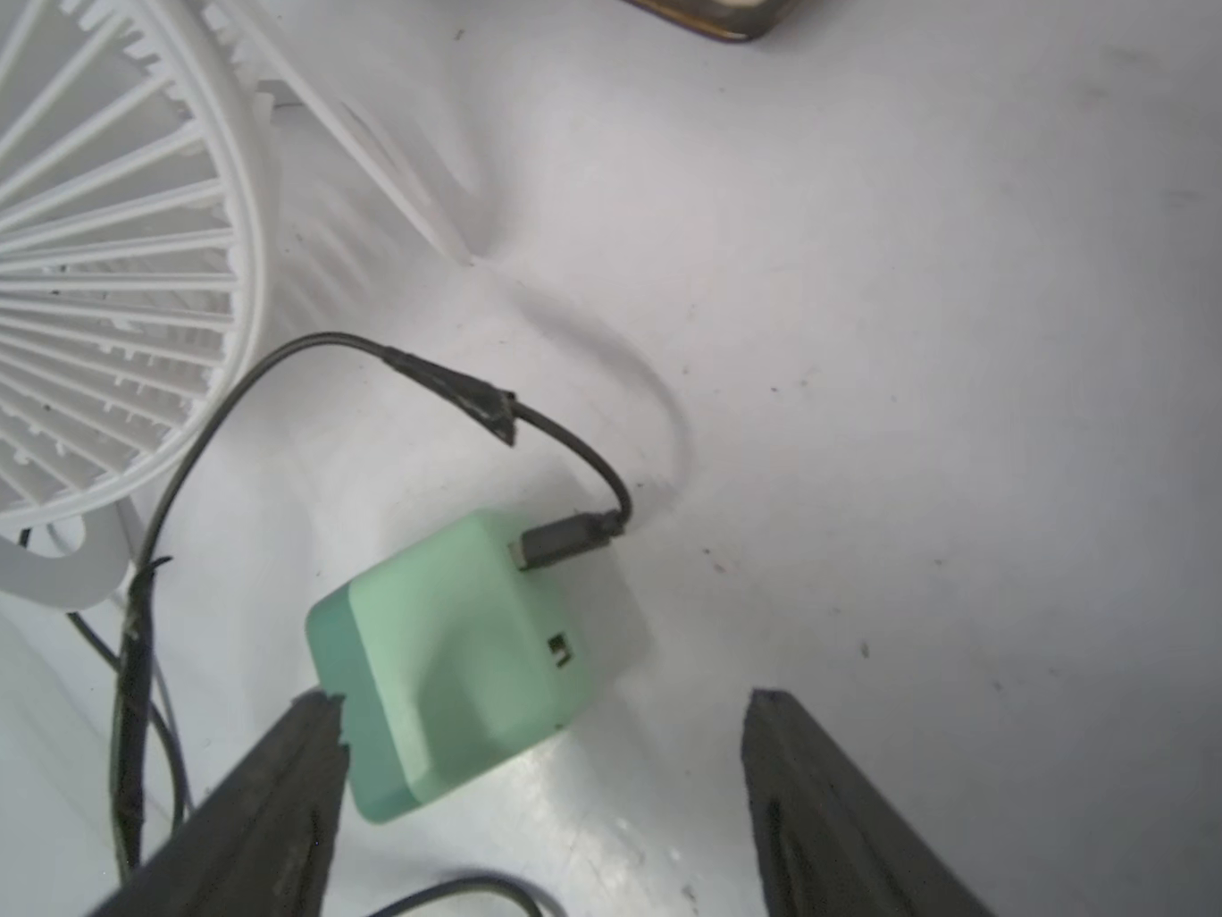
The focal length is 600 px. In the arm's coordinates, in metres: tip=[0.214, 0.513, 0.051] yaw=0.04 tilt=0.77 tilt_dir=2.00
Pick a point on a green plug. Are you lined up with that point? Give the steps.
Green plug: at (455, 661)
Spot straight below the gripper: (572, 712)
Gap right in the picture ~ -0.020 m
Gap up in the picture ~ 0.007 m
Picture right, in the arm's axes = (cos(yaw), sin(yaw)) = (cos(0.04), sin(0.04)) = (0.999, 0.040)
Picture up, in the arm's axes = (-sin(yaw), cos(yaw)) = (-0.040, 0.999)
Move = gap right * picture right + gap up * picture up = -0.020 * (0.999, 0.040) + 0.007 * (-0.040, 0.999) = (-0.020, 0.006) m
Target = tip + move = (0.214, 0.513) + (-0.020, 0.006) = (0.194, 0.519) m
Length of the move = sqrt((-0.020)**2 + 0.006**2) = 0.021 m
Lined up (within 0.02 m)? 0.021 >= 0.02, so no
